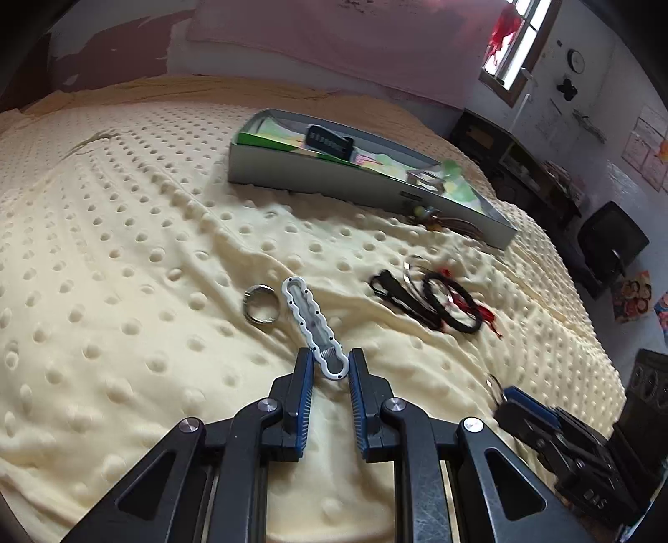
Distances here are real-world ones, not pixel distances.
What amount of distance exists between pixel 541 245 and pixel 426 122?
1.000 meters

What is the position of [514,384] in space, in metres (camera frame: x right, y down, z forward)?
(0.141, 0.071, 0.149)

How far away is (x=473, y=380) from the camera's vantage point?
128 mm

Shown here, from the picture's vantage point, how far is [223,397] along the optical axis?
0.275 ft

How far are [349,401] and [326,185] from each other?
0.559 feet

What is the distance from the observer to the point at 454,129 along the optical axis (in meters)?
1.024

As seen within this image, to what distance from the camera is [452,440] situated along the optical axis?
64 millimetres

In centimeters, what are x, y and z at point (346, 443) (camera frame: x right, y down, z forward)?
(0.6, 6.1, 9.1)

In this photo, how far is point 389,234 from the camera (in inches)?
8.02

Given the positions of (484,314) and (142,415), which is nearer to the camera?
(142,415)

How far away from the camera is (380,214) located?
214 mm

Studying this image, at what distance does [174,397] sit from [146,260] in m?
0.091

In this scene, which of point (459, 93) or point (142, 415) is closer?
point (142, 415)

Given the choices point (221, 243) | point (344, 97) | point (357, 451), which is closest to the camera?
point (357, 451)

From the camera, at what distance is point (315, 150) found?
0.177 metres

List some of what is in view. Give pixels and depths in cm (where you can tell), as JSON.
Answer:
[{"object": "bed", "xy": [125, 251], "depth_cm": 11.9}, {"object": "open grey box", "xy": [317, 184], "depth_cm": 20.4}, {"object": "white wavy-edged clip", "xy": [314, 326], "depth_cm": 12.5}, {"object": "metal ring", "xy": [260, 309]}, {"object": "dark strap", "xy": [330, 140], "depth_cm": 17.6}]

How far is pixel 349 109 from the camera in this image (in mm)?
744

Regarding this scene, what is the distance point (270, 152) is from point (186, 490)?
209 millimetres
